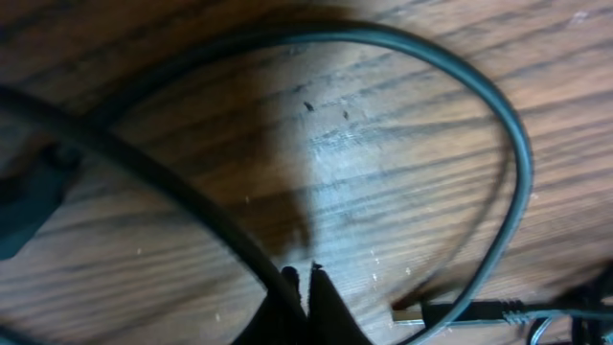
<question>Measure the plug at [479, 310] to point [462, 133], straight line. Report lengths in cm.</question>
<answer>8.8 centimetres</answer>
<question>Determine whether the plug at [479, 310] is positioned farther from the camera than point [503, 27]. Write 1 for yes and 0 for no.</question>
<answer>1</answer>
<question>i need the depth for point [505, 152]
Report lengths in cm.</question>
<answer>8.8 centimetres</answer>
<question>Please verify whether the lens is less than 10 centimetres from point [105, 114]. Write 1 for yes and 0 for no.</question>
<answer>1</answer>
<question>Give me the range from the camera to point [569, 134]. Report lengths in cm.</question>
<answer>8.7 centimetres</answer>
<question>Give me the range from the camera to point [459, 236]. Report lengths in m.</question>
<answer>0.109 metres</answer>
